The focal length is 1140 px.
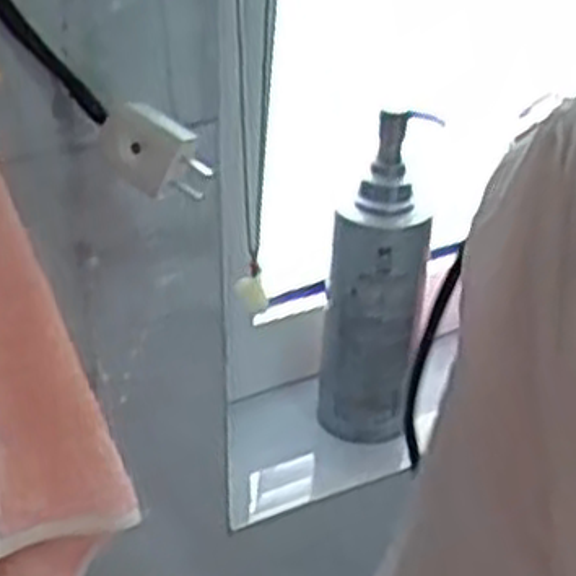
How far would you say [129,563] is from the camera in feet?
2.390

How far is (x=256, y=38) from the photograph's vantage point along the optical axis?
25.07 inches

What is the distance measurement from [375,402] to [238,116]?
0.269 m

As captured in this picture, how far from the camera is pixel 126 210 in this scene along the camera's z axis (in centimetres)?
61.4

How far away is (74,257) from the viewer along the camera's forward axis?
600 millimetres

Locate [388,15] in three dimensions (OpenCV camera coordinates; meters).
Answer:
(0.083, -0.228, 0.982)

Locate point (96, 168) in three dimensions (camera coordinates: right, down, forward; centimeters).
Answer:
(-10.0, -6.2, 59.7)

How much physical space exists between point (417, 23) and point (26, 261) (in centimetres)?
55.4

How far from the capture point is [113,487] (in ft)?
1.968

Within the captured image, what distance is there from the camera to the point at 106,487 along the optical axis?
598 millimetres

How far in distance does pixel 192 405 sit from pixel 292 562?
16.9 cm

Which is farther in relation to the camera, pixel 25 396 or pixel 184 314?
pixel 184 314

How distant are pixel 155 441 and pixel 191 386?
0.041 meters

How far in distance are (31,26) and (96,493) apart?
0.238 meters

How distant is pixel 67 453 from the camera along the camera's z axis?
577 millimetres

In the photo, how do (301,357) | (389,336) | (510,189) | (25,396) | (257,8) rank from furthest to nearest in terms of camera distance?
(301,357) → (389,336) → (257,8) → (25,396) → (510,189)

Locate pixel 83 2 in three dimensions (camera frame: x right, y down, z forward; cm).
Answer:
(-9.9, -13.7, 55.6)

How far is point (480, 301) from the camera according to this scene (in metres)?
0.319

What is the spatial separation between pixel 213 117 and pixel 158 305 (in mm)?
107

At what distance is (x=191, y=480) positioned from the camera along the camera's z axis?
725 millimetres

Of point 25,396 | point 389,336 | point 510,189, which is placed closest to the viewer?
point 510,189

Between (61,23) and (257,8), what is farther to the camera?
(257,8)

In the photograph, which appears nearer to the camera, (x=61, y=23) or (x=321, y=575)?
(x=61, y=23)
